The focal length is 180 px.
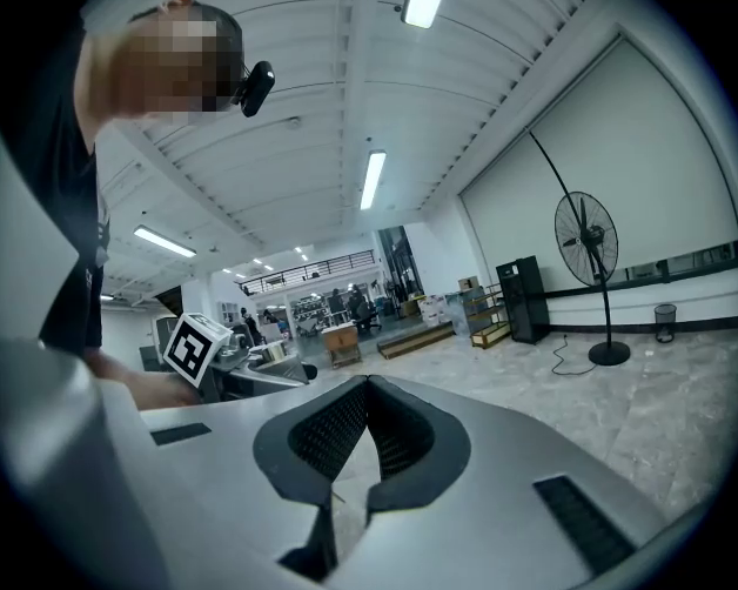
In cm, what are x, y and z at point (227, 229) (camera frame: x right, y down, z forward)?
(-225.1, -102.3, 226.4)

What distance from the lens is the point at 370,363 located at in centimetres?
317.5

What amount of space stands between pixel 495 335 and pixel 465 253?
1.698m

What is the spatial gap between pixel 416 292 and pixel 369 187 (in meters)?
3.343

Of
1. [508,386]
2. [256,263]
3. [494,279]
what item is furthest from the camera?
[256,263]

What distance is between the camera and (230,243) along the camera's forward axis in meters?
3.022

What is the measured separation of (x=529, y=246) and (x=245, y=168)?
153.97 inches

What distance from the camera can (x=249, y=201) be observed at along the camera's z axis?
2.144 m

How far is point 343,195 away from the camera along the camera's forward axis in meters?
2.787

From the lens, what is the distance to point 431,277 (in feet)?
15.220

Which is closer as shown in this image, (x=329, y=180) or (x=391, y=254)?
(x=329, y=180)

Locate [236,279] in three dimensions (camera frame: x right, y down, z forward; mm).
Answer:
(-3775, -431, 4356)

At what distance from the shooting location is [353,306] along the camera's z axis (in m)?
4.448

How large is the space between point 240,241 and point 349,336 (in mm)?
2957

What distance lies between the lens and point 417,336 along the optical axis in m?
3.448

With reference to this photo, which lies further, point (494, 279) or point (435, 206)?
point (435, 206)

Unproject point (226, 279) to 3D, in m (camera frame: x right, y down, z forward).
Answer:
(-4.023, -0.422, 4.183)

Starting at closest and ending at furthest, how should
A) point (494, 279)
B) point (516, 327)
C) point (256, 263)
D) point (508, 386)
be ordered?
point (508, 386)
point (516, 327)
point (494, 279)
point (256, 263)

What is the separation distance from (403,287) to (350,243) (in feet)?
6.338

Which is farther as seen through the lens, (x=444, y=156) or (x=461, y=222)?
(x=461, y=222)

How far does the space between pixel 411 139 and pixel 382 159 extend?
0.665 meters

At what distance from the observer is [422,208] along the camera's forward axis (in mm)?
4061

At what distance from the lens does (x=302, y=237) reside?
3.663m
